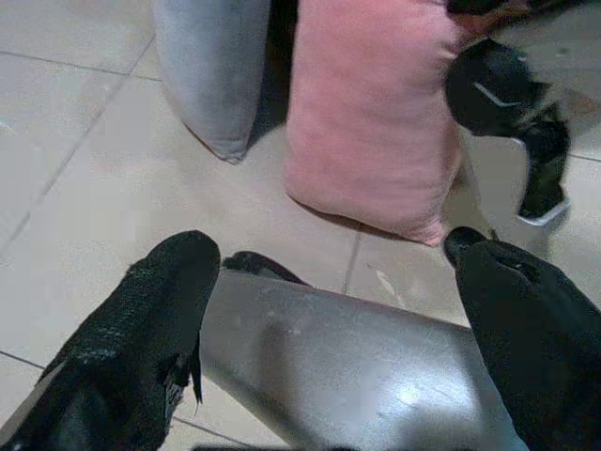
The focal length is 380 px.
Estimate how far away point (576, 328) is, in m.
0.067
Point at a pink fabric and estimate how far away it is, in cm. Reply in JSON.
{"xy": [372, 159], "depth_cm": 47.7}
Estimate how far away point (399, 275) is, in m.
0.584
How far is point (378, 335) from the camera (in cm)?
13.7
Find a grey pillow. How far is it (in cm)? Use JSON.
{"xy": [209, 39], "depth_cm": 52.3}
